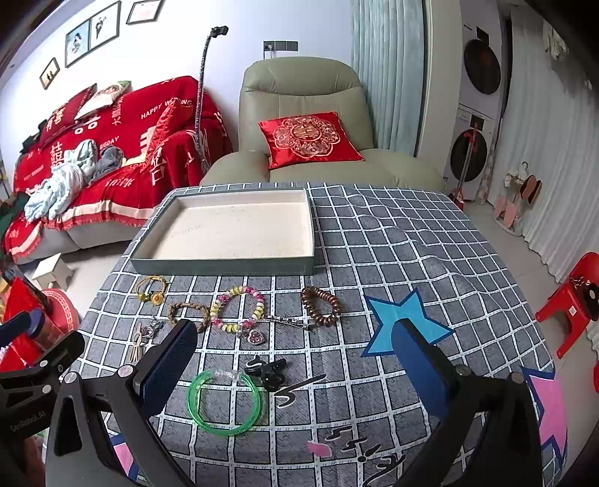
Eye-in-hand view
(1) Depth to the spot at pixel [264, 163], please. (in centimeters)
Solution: 97.7
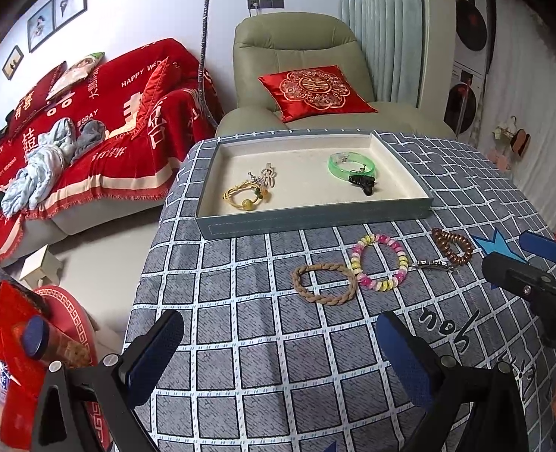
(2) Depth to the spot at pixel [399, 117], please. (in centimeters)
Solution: 82.5
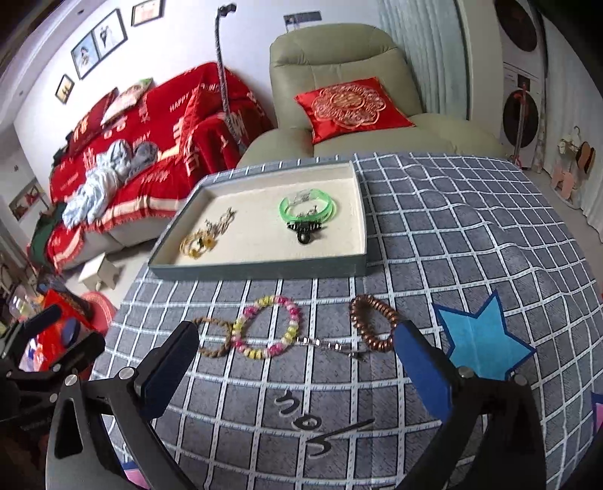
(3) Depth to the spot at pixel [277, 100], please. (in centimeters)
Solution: 101.8
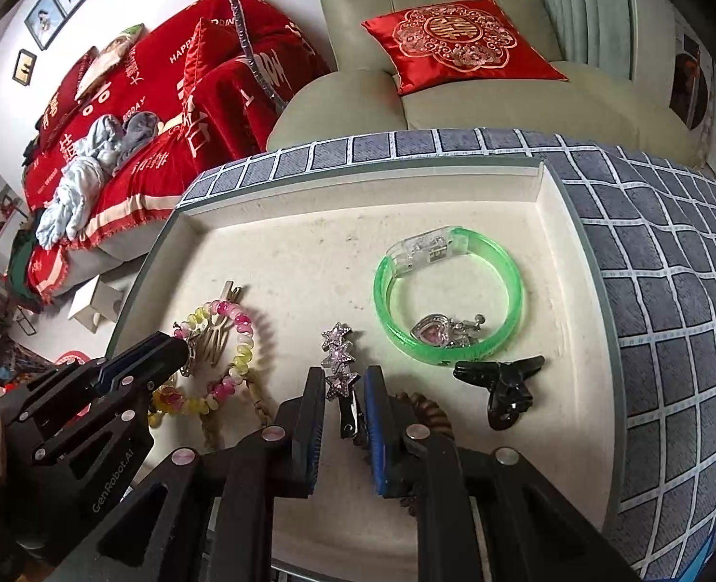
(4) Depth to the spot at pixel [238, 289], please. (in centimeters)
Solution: 18.6
